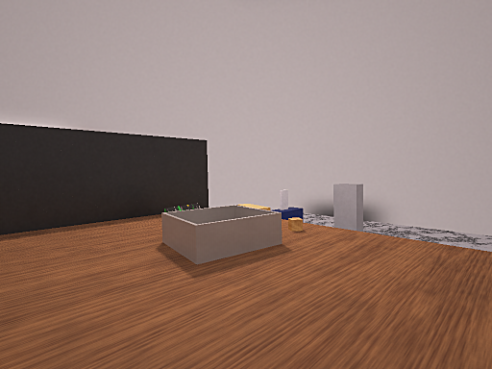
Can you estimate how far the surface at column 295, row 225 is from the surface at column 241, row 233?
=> 24.7 centimetres
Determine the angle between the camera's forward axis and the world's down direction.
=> 87 degrees
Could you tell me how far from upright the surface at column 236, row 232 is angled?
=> 0 degrees
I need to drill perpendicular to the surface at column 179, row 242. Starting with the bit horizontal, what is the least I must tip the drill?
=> 0 degrees
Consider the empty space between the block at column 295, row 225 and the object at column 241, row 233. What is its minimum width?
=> 11.0 centimetres
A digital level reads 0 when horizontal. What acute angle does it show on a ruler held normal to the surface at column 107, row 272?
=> 90 degrees
